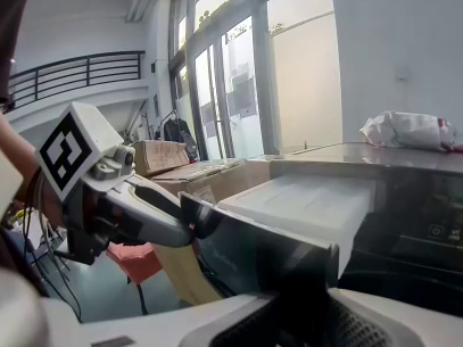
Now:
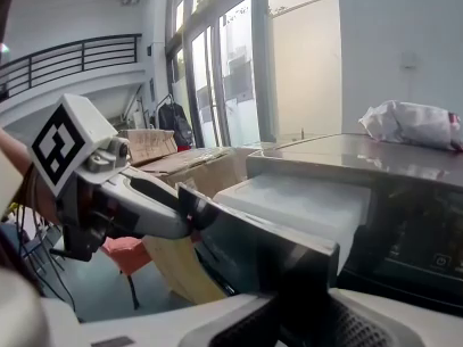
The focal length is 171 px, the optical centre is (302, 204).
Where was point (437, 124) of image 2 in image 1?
[428, 129]
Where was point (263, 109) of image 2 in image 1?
[266, 124]
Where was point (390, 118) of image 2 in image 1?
[388, 127]
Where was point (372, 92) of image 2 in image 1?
[370, 104]
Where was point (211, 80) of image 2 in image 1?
[214, 96]
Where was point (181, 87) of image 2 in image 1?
[185, 103]
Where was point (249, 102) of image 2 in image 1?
[253, 118]
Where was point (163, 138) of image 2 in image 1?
[176, 150]
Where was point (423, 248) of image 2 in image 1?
[421, 222]
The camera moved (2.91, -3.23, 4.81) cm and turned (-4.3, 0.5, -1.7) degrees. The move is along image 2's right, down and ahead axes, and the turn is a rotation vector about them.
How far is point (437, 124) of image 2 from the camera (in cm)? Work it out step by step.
Match in image 1: (428, 129)
Lens distortion: too large to triangulate
Estimated depth ≈ 29.9 cm
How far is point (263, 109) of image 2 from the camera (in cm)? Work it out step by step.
Match in image 1: (266, 124)
Lens distortion: too large to triangulate
Estimated depth ≈ 162.7 cm
